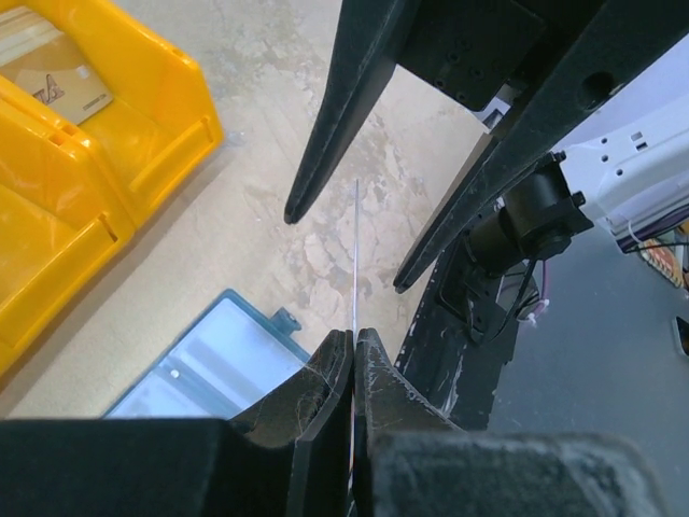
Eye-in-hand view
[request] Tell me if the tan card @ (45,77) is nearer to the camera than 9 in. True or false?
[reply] False.
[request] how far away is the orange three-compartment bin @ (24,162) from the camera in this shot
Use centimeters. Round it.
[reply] 30 cm.
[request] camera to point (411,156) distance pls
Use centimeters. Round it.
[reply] 57 cm.
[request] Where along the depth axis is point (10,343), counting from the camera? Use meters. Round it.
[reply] 0.26 m.
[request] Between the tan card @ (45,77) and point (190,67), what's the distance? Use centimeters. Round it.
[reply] 10 cm.
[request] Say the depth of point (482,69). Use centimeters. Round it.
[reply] 16 cm.
